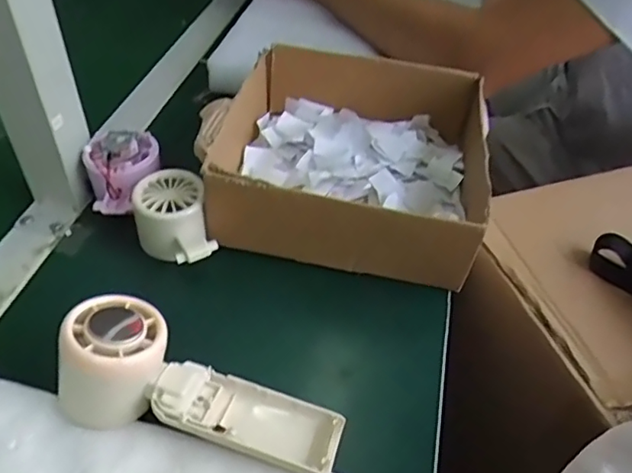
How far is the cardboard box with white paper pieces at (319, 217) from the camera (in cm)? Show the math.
Edge pixels: (207, 152), (490, 205)
Real span: about 25.0 cm
Span in pixels = sqrt((490 - 207)^2 + (205 - 152)^2) = 288 px
Focal length: about 560 px
Depth = focal length * real span / span in pixels = 560 * 25.0 / 288 = 48.6 cm
